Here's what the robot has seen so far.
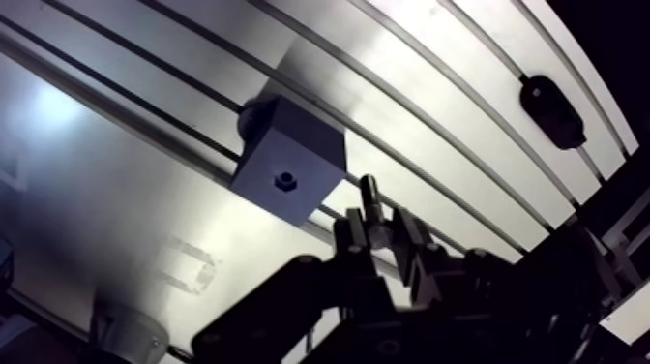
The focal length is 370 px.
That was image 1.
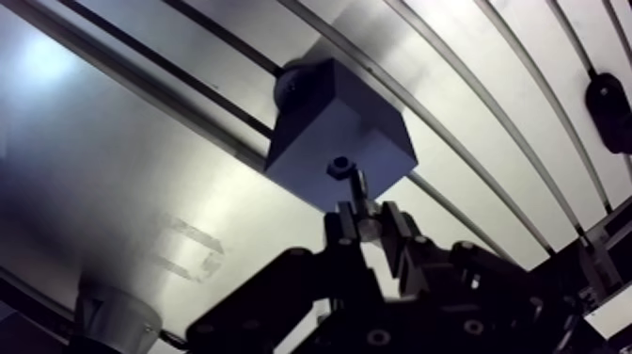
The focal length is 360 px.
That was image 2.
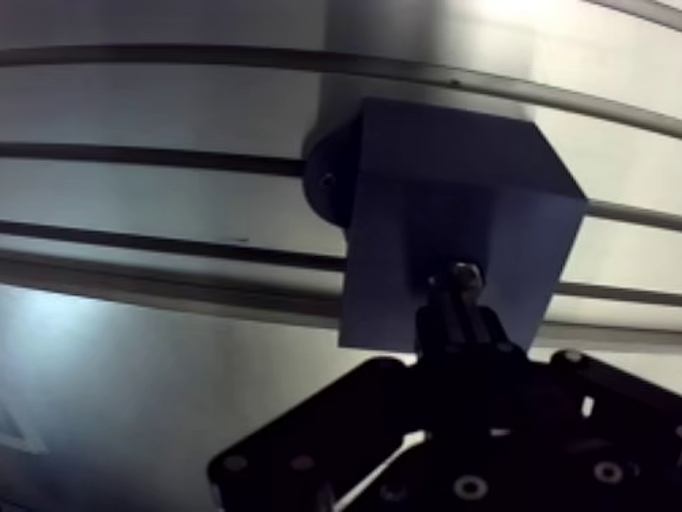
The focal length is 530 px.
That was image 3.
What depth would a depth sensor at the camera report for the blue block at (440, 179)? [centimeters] 15.3 centimeters
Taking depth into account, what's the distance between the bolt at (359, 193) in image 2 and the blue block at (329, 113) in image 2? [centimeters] 5.4 centimeters
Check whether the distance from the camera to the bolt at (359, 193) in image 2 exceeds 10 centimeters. yes
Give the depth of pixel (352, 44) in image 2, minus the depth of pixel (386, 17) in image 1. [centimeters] -4.3 centimeters
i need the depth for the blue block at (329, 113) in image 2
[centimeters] 21.2 centimeters
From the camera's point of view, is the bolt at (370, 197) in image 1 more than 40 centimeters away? no
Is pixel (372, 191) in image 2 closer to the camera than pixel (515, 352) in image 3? no
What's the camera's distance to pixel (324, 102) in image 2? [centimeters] 21.6 centimeters
